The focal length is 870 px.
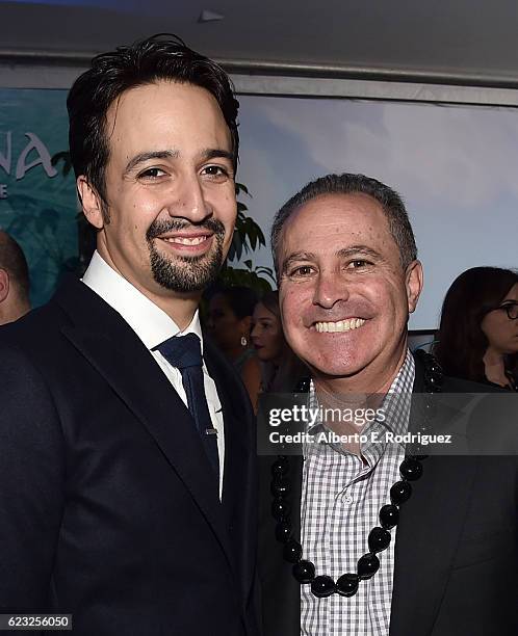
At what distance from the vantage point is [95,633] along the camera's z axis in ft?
4.91

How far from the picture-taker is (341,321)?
193cm

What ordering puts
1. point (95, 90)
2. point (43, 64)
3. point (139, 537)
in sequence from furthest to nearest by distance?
point (43, 64)
point (95, 90)
point (139, 537)

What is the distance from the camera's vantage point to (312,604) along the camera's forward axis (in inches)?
73.1

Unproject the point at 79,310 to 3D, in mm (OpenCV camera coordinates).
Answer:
(-350, -15, 1700)

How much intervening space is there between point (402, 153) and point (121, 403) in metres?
5.24

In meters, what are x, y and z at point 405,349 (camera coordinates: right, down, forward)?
(0.35, 0.08, 2.07)

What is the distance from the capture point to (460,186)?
21.5 feet

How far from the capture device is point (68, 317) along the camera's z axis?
5.54 feet

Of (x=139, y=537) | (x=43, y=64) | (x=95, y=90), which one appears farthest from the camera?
(x=43, y=64)

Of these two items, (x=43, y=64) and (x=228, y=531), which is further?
(x=43, y=64)

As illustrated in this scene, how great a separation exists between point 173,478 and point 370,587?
53 cm

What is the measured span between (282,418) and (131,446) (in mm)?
640

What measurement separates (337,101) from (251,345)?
2411mm

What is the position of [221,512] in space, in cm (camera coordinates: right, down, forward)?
(-7, 37, 163)

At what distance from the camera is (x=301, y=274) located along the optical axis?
6.56 feet

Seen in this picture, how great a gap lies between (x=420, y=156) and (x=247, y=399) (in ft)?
15.9

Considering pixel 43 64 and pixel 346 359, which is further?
pixel 43 64

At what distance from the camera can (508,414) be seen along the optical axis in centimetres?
194

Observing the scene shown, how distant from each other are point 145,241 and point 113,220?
101 millimetres

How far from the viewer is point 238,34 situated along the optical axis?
5.53 m

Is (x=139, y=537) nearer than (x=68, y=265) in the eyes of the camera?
Yes

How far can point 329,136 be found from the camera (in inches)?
253
